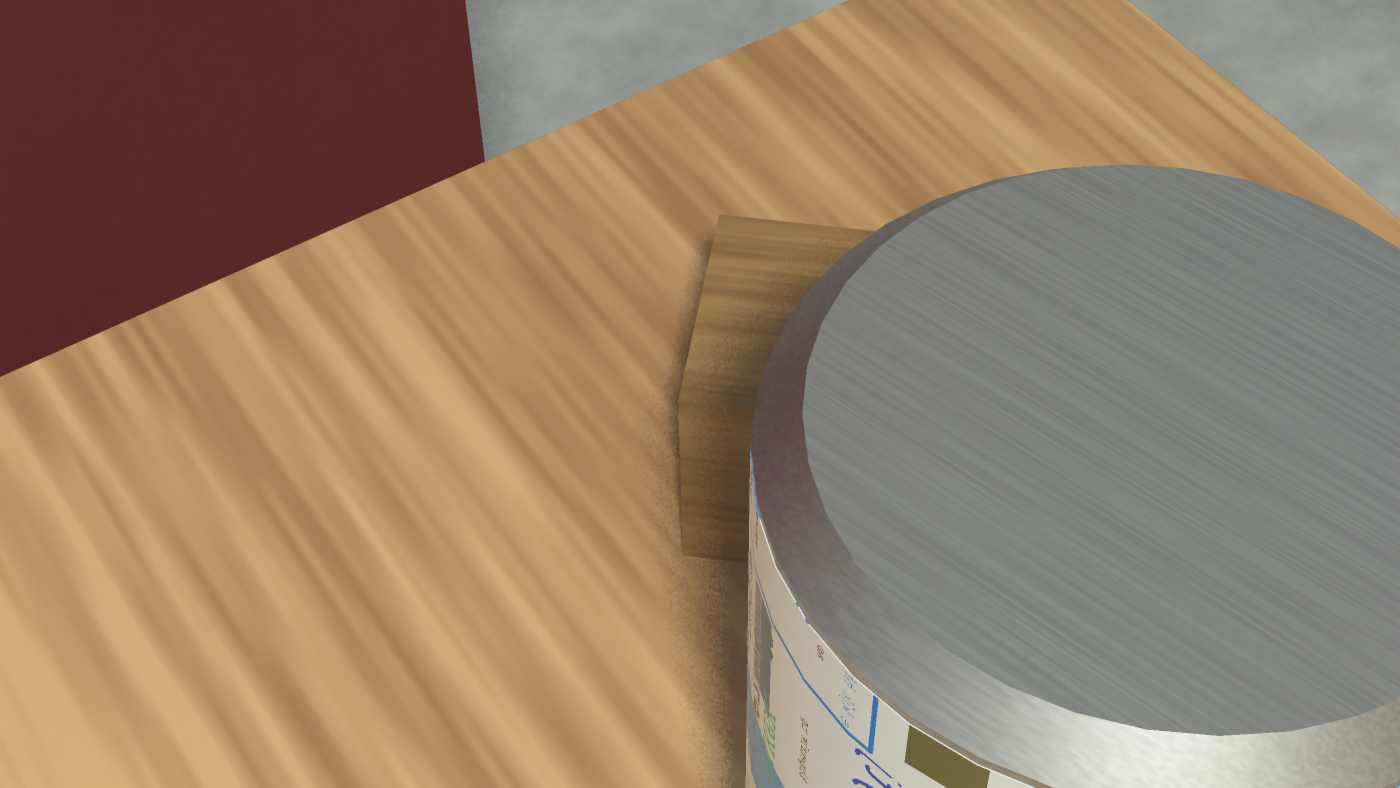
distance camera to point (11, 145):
0.663 m
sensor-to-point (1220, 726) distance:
0.146 m
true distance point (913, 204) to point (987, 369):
0.188 m
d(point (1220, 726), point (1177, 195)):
0.053 m
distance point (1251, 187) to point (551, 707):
0.143 m
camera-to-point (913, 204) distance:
0.353 m
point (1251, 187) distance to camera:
0.181 m
